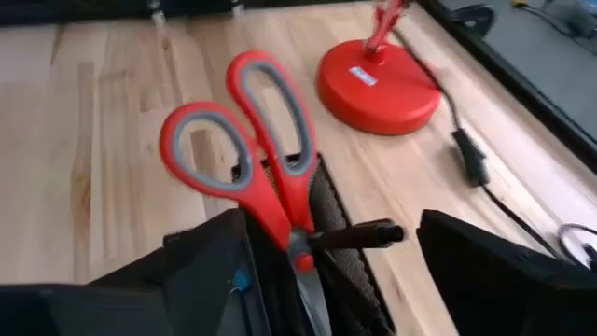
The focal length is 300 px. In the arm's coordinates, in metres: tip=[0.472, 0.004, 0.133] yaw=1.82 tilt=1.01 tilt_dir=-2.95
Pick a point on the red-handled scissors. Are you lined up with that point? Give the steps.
Red-handled scissors: pixel (252, 148)
Where the gripper would land, going straight down: (310, 286)
Error right in the picture ≈ -0.035 m
Error up in the picture ≈ 0.046 m
Picture right, in the arm's axes = (cos(yaw), sin(yaw)) = (cos(1.82), sin(1.82)) = (-0.247, 0.969)
Picture up, in the arm's axes = (-sin(yaw), cos(yaw)) = (-0.969, -0.247)
Move = error right × picture right + error up × picture up = -0.035 × (-0.247, 0.969) + 0.046 × (-0.969, -0.247) = (-0.036, -0.045) m
Goal = tip + move = (0.472, 0.004) + (-0.036, -0.045) = (0.436, -0.041) m
Length of the move = √((-0.036)² + (-0.045)²) = 0.058 m
Lined up (within 0.02 m)? 0.058 ≥ 0.02, so no
